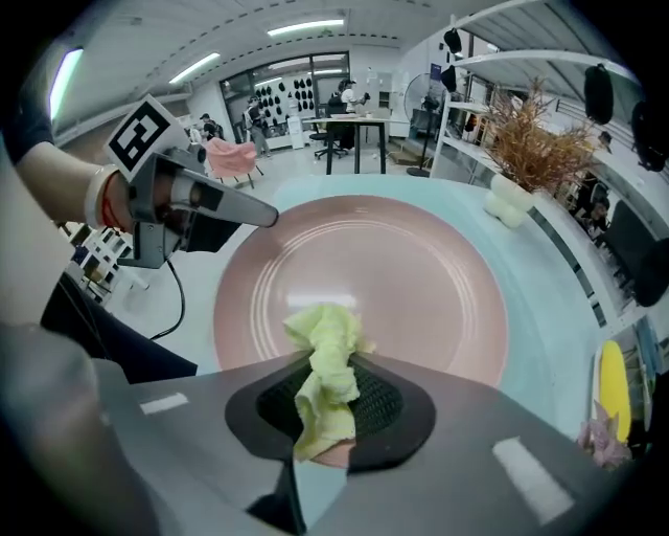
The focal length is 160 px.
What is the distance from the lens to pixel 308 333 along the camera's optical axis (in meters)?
0.101

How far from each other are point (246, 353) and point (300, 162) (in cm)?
327.0

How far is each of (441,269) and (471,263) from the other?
0.029m

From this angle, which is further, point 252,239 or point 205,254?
point 205,254

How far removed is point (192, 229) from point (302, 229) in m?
0.116

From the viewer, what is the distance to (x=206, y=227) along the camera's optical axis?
12.6 cm

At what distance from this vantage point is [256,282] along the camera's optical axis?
0.149 m

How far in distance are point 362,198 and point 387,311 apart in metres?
0.136

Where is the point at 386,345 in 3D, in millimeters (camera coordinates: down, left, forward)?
(64, -45, 120)

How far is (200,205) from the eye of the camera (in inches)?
3.88

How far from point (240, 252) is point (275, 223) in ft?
0.152

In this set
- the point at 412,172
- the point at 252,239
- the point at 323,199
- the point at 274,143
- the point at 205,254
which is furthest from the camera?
the point at 274,143

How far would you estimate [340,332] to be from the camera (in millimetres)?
97

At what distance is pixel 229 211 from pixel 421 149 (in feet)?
12.136

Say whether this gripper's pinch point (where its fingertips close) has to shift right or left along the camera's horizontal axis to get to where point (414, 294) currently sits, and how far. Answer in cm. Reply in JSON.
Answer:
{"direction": "right", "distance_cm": 8.2}

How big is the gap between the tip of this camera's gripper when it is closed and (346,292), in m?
0.055

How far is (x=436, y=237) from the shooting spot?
14.8 centimetres

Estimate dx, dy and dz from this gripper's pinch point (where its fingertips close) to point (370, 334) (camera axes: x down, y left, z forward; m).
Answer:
(0.002, -0.040, 0.020)

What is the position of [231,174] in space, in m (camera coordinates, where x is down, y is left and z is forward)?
(-1.352, 1.424, 1.797)

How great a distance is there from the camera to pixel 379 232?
173 millimetres

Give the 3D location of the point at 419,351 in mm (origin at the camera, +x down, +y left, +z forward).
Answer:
(68, -73, 113)

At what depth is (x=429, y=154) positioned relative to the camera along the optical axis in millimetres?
2105

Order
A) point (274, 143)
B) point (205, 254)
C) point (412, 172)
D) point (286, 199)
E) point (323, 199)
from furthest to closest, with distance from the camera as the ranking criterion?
point (274, 143), point (412, 172), point (205, 254), point (286, 199), point (323, 199)

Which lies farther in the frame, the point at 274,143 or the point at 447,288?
the point at 274,143

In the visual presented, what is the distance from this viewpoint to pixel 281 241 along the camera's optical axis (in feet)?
0.559

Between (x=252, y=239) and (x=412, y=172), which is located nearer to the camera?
(x=252, y=239)

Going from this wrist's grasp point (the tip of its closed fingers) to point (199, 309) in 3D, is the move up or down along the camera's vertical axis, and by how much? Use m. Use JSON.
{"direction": "down", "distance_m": 0.251}
